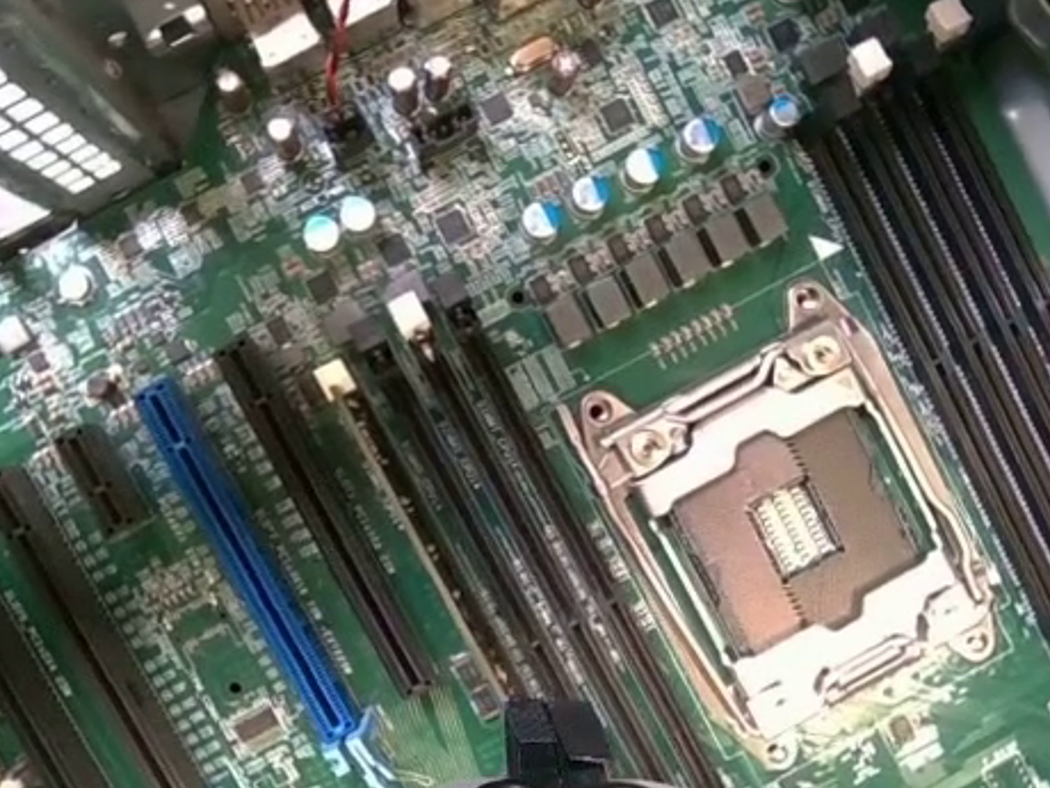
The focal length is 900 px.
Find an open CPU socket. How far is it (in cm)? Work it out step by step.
Location: (788, 535)
Edges: (716, 378), (869, 682)
Apparent size = sqrt((869 - 716)^2 + (682 - 378)^2) = 340 px
Real size ≈ 8.2 cm
Depth = focal length * real size / apparent size = 900 * 8.2 / 340 = 21.7 cm
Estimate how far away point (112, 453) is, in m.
0.206
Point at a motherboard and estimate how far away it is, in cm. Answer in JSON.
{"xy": [437, 348], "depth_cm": 20.3}
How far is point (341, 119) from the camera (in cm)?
18.9
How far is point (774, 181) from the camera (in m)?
0.212
